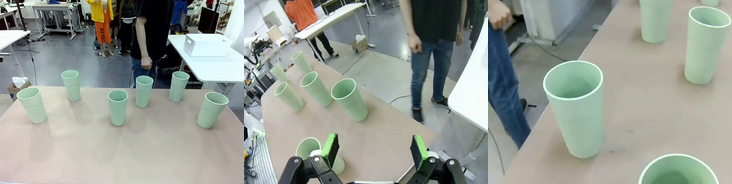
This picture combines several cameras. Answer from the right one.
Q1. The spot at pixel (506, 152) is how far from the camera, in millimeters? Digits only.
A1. 1624

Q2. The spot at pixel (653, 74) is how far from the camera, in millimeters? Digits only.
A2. 649

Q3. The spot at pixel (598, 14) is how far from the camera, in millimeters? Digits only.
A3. 2827

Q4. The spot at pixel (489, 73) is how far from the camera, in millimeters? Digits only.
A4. 1161

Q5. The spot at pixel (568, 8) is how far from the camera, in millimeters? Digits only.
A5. 2510

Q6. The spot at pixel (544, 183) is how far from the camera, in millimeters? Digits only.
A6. 452

